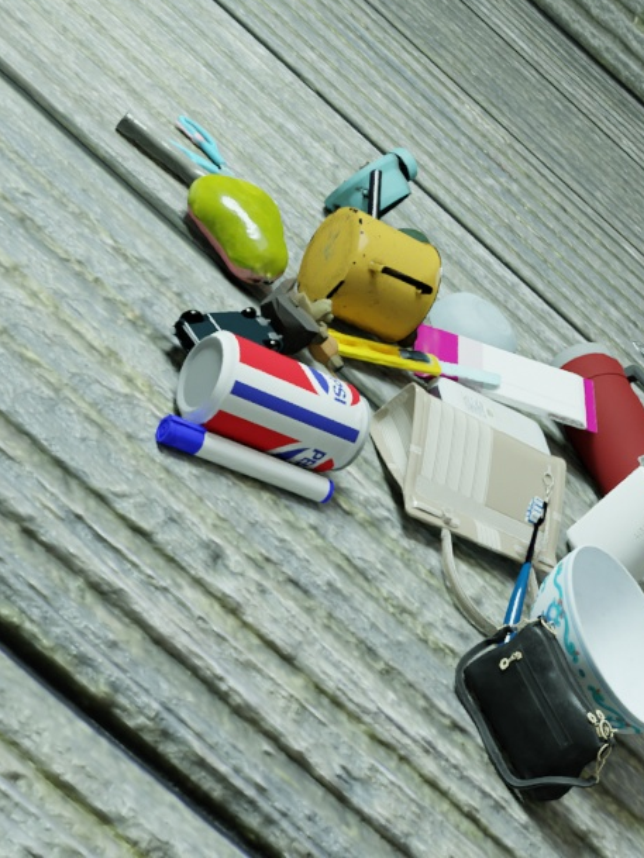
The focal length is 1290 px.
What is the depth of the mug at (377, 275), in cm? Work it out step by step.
Opposite edges: (307, 245), (432, 304)
Real span parallel to the image plane ≈ 12.5 cm
Span in pixels = √((432 − 307)² + (304 − 245)²) = 138 px
Depth = focal length × real span ÷ span in pixels = 1290 × 12.5 ÷ 138 = 116.8 cm
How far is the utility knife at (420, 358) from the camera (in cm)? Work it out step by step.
Opposite edges: (324, 342), (501, 381)
Real span parallel to the image plane ≈ 16.5 cm
Span in pixels = √((501 − 324)² + (381 − 342)²) = 181 px
Depth = focal length × real span ÷ span in pixels = 1290 × 16.5 ÷ 181 = 117.6 cm
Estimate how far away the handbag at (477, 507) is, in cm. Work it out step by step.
Opposite edges: (423, 389), (533, 589)
Real span parallel to the image plane ≈ 18.5 cm
Span in pixels = √((533 − 423)² + (589 − 389)²) = 228 px
Depth = focal length × real span ÷ span in pixels = 1290 × 18.5 ÷ 228 = 104.7 cm
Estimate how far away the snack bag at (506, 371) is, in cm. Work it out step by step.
Opposite edges: (413, 346), (595, 407)
Real span parallel to the image plane ≈ 18.7 cm
Span in pixels = √((595 − 413)² + (407 − 346)²) = 192 px
Depth = focal length × real span ÷ span in pixels = 1290 × 18.7 ÷ 192 = 125.6 cm
